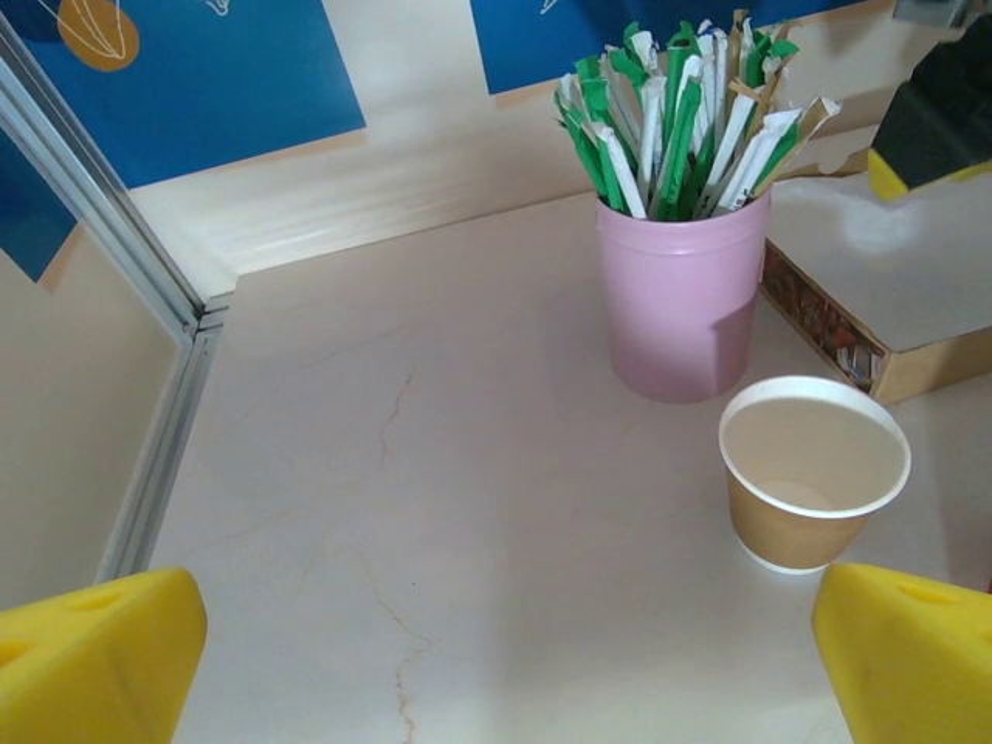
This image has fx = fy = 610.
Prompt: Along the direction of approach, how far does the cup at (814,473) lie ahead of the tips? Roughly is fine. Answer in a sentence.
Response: The cup at (814,473) is 9 in ahead.

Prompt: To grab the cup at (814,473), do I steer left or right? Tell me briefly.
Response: Right for the cup at (814,473).

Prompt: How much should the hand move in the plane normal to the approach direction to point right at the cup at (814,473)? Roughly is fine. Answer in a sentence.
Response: Move 8 in to the right and 6 in down.

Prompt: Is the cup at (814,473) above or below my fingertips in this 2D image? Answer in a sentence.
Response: The cup at (814,473) appears above the fingertips in the 2D image.

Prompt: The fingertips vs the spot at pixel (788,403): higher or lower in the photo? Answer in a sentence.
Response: In the photo, the fingertips appear lower than the spot at pixel (788,403).

